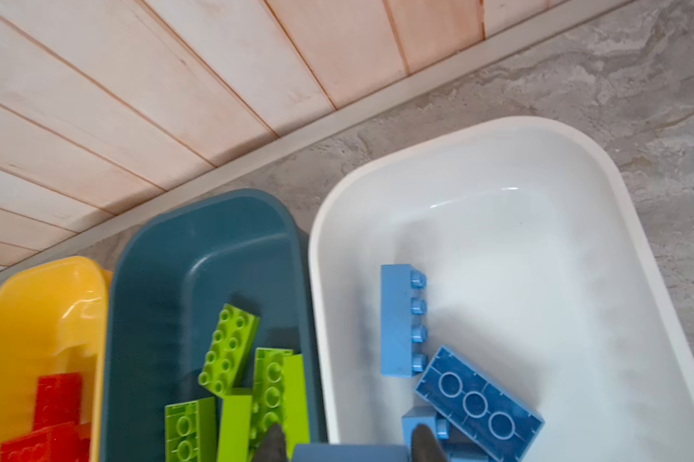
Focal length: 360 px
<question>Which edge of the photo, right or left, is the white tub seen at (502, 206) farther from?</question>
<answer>Left</answer>
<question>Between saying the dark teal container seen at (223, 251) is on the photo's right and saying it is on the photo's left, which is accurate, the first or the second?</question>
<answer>The second</answer>
